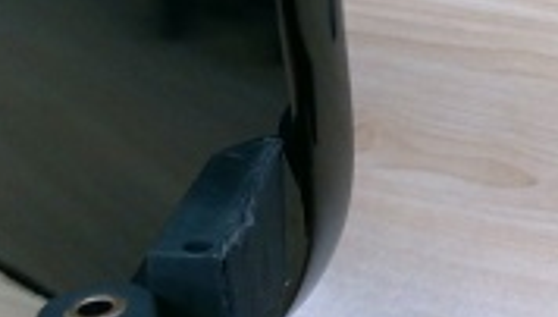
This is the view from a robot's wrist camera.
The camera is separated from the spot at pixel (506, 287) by 18 cm.
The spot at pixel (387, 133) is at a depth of 22 cm.
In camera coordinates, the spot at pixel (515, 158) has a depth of 21 cm.
